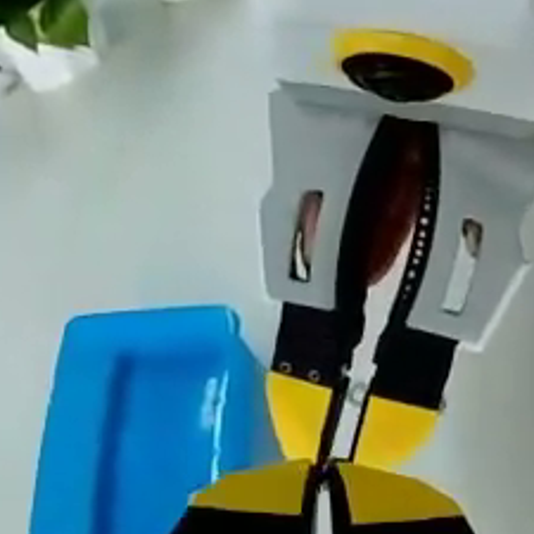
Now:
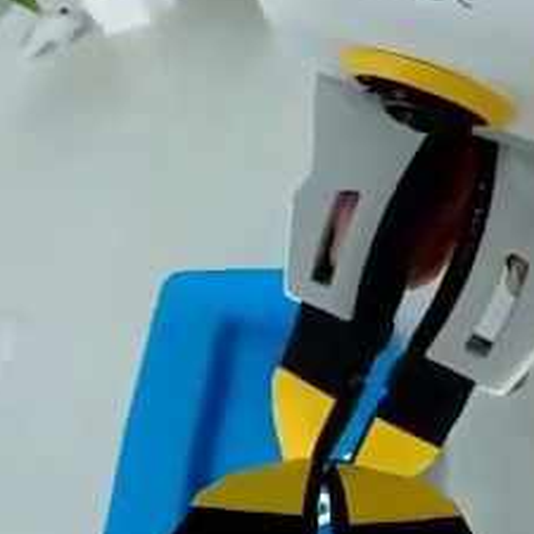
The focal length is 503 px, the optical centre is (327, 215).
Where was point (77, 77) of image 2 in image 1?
[9, 132]
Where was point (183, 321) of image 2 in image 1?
[87, 360]
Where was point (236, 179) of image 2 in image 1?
[140, 231]
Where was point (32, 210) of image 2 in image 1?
out of view
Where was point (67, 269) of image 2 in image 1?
[2, 311]
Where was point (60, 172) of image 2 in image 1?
out of view
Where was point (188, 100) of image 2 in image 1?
[103, 158]
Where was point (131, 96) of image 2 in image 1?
[56, 152]
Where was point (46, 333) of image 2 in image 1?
out of view
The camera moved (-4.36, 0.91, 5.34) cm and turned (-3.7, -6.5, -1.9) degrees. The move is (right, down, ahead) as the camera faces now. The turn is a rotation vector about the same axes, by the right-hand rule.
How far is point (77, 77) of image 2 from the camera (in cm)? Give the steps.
In image 1: (9, 132)
Lens distortion: too large to triangulate
Depth: about 55.4 cm
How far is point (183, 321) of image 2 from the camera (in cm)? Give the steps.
In image 1: (87, 360)
Lens distortion: too large to triangulate
Depth: about 26.6 cm
